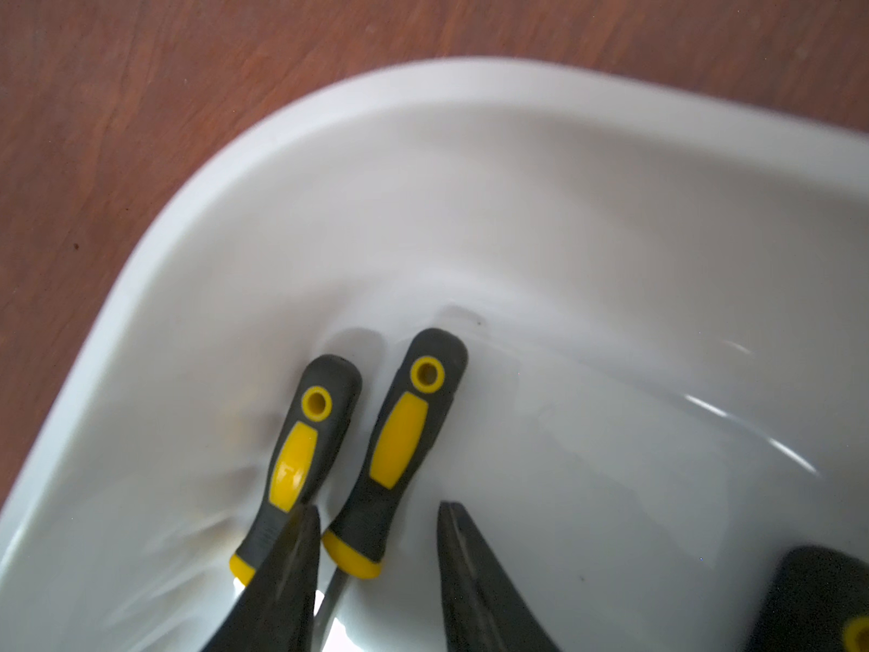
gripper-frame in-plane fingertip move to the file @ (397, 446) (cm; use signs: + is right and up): 0.2, 2.2
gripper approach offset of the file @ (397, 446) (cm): 0.5
